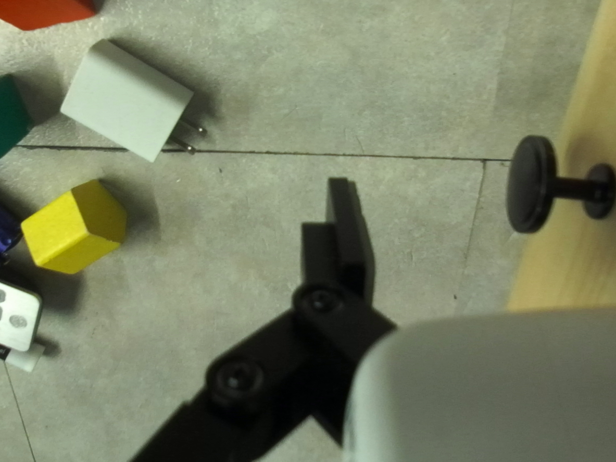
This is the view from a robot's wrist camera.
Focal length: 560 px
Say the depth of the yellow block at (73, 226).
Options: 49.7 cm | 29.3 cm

29.3 cm

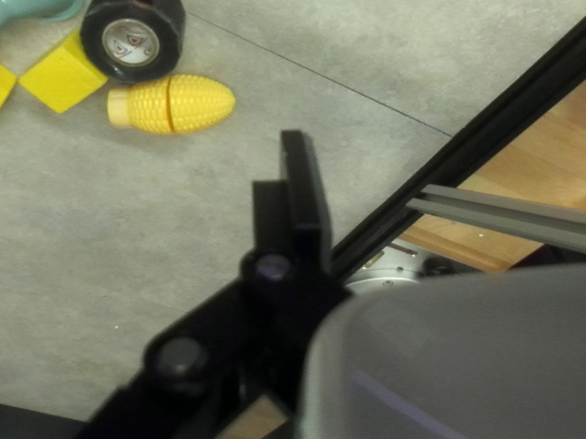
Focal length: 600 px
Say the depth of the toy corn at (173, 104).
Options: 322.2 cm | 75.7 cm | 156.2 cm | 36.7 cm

36.7 cm

